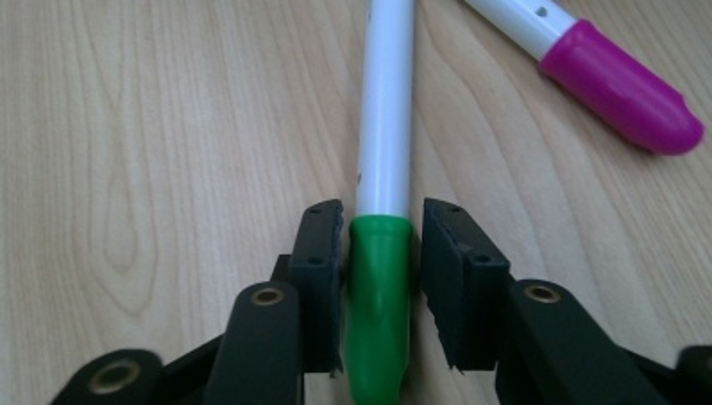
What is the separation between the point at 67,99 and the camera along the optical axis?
12.5 centimetres

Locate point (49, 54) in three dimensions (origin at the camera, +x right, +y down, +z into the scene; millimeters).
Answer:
(-105, -50, 130)

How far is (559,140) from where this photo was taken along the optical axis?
12.0 centimetres

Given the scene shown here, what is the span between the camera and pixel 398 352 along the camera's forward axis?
3.27 inches

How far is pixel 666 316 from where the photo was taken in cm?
10.6

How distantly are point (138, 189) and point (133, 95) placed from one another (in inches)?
1.28

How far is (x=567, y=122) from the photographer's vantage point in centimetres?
12.1

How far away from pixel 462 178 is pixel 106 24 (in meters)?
0.131

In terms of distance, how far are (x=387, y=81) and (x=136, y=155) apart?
8.1cm

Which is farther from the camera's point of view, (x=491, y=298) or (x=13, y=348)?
(x=13, y=348)

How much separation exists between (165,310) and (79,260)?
0.102 feet

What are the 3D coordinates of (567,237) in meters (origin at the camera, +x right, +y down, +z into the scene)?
(0.061, 0.010, 0.112)

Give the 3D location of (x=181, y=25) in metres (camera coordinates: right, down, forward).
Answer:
(-0.060, -0.061, 0.132)

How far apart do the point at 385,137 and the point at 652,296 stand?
0.085m

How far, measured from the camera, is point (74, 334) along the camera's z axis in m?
0.107

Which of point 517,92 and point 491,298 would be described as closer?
point 491,298

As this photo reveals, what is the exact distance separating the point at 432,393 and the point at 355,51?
105 millimetres

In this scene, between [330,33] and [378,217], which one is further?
[330,33]

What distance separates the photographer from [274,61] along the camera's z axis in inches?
5.03

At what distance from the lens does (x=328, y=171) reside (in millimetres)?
118

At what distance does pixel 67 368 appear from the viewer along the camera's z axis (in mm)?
105
